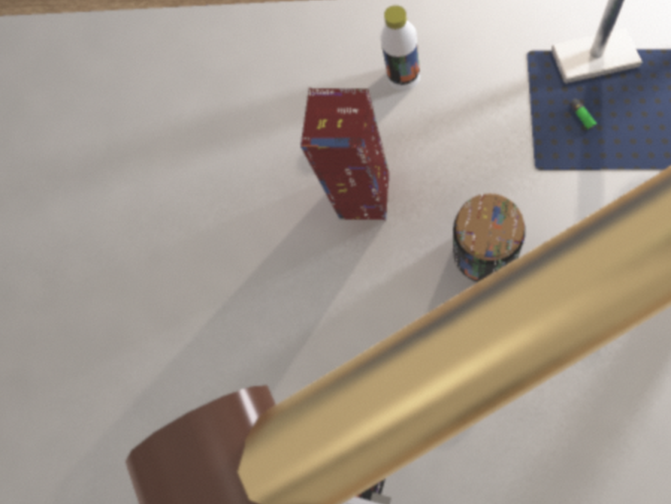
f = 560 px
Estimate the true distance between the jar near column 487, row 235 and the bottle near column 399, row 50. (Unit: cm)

29.6cm.

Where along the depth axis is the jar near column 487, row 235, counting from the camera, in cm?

61.9cm.

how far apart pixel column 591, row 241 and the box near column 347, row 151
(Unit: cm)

40.6cm.

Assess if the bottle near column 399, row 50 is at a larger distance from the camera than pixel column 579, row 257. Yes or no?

Yes.

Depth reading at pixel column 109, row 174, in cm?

87.9cm.

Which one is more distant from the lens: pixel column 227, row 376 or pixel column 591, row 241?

Pixel column 227, row 376.

